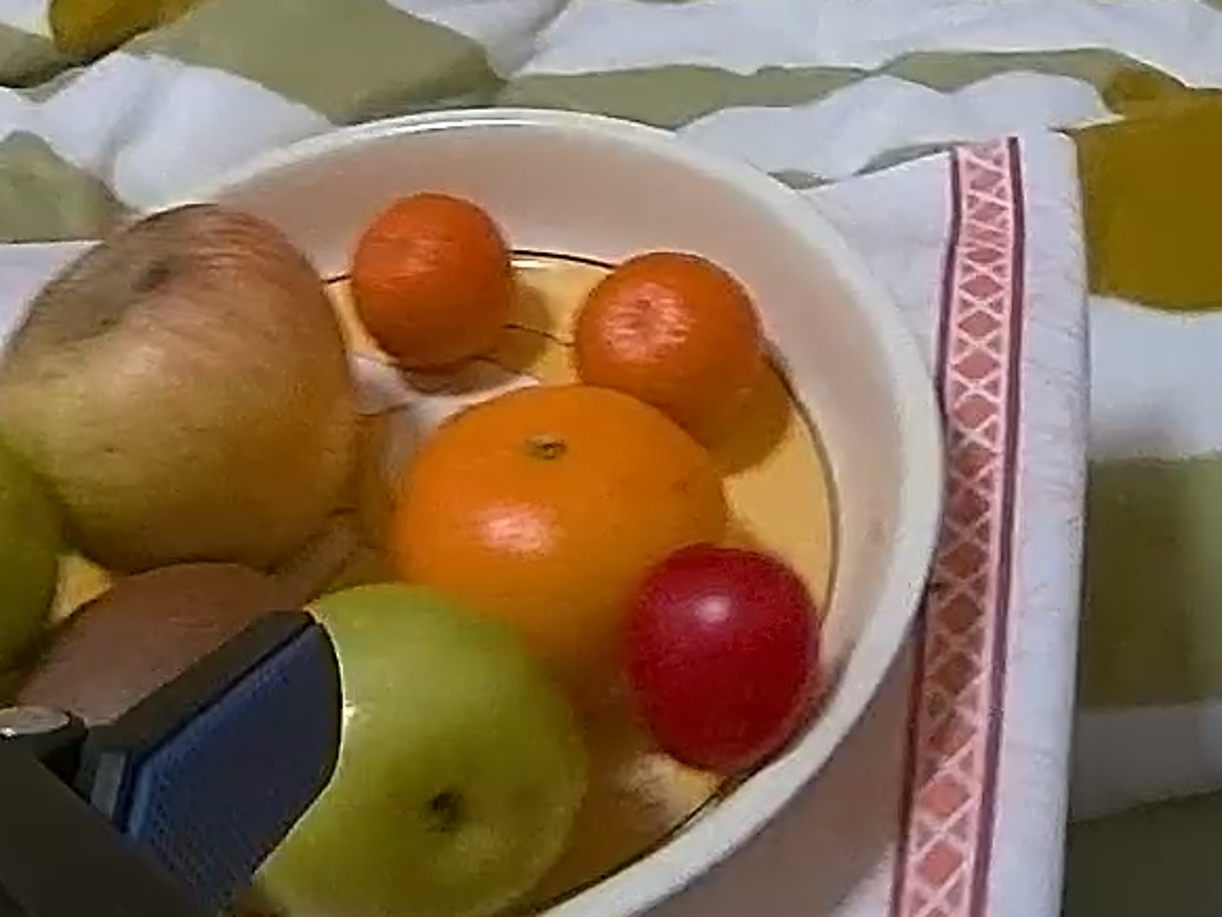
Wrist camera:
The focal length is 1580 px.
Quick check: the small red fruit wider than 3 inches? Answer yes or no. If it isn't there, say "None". No.
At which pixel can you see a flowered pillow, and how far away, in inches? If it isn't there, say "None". None
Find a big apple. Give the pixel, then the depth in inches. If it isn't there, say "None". x=181, y=390, 10.0 inches
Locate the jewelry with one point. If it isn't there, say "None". None
